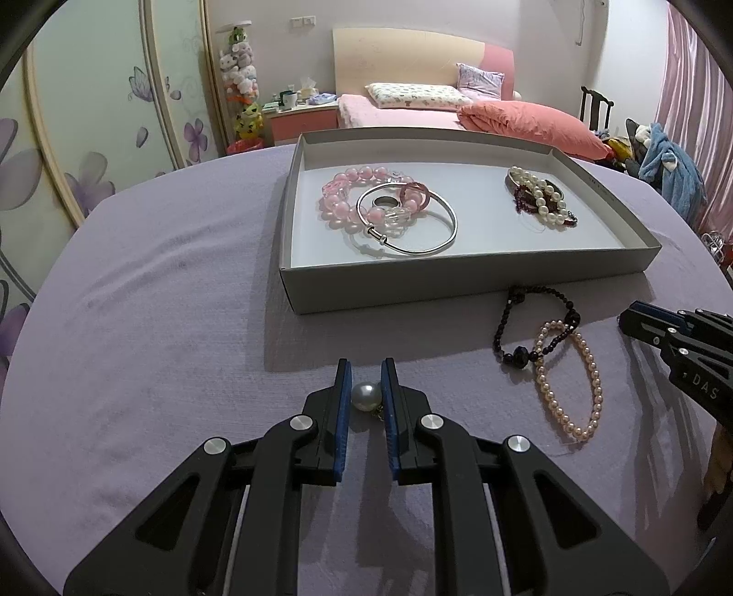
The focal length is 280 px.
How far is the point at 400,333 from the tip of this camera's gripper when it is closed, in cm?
2.6

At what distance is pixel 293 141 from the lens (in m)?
1.614

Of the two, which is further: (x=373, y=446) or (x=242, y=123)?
(x=242, y=123)

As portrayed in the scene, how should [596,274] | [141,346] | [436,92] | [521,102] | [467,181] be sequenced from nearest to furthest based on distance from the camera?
[141,346]
[596,274]
[467,181]
[521,102]
[436,92]

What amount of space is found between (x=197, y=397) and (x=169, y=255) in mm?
128

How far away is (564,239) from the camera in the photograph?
194 mm

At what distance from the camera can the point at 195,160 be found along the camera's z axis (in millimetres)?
1260

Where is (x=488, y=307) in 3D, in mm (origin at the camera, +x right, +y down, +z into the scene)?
(69, 6, 150)

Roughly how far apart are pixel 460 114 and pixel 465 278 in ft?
5.149

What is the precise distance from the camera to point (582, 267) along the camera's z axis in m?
0.149

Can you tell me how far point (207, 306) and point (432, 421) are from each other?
14.1cm

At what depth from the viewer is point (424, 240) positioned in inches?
7.31

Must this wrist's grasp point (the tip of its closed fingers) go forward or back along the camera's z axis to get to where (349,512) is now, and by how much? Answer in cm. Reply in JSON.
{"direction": "back", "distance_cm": 4.3}

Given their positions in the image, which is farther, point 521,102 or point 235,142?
point 235,142

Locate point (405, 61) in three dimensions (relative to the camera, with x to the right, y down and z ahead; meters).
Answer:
(0.280, -1.682, 1.477)

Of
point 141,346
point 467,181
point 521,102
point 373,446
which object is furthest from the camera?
point 521,102

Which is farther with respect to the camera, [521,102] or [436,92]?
[436,92]

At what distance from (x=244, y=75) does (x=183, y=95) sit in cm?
49.2

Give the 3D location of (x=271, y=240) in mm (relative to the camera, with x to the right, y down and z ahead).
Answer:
(-66, -40, 189)

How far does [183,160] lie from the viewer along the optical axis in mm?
1098

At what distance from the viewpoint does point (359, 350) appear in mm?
135

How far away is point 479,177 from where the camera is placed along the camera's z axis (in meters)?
0.253

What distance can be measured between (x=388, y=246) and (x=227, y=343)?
11.1cm

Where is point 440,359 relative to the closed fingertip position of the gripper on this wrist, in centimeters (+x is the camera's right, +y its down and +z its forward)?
(3.6, -0.5, 0.1)

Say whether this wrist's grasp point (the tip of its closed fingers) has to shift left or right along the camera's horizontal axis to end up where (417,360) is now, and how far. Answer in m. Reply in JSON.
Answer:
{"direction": "right", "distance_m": 0.025}

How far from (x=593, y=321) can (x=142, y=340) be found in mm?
290

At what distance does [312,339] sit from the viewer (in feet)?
0.454
